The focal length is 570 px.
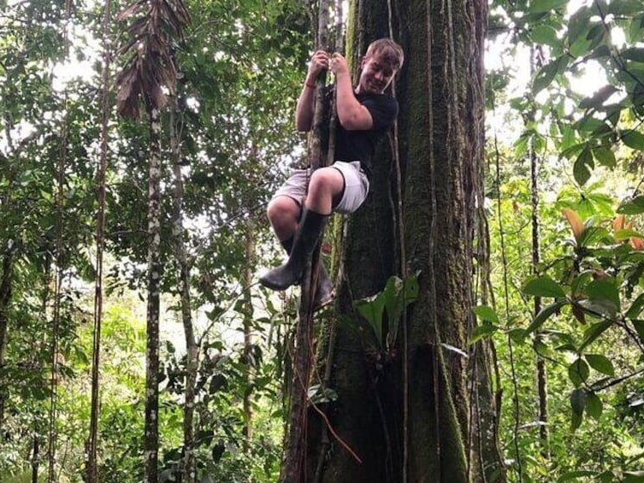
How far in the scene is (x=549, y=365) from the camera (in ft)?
20.9

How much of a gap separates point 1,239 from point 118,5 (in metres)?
2.38

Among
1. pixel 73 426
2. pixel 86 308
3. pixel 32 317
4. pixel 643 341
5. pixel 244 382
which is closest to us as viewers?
pixel 643 341

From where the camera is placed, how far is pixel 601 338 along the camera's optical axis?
621cm

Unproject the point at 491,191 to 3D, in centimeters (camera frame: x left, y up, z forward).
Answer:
(-133, 39, 447)

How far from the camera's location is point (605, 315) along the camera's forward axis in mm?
1560

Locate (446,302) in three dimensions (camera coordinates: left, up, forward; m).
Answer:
(-0.53, -0.26, 2.39)

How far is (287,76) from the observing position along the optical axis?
5326 mm

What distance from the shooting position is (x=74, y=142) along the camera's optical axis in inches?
182

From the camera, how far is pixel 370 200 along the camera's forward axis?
105 inches

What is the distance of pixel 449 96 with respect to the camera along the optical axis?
258 centimetres

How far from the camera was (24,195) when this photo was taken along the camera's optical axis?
4005 mm

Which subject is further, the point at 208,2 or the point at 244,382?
the point at 208,2

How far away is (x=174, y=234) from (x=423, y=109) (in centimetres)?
204

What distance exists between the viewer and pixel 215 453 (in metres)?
3.20

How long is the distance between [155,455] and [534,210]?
142 inches

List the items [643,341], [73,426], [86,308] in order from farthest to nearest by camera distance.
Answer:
1. [86,308]
2. [73,426]
3. [643,341]

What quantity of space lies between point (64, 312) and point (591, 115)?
14.5 feet

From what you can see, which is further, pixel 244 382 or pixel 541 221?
pixel 541 221

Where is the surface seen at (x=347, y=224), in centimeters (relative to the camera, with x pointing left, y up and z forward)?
(-12, 8, 267)

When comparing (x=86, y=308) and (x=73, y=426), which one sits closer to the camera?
(x=73, y=426)

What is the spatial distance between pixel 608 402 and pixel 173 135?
4670 mm

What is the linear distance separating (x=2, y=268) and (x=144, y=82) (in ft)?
6.73
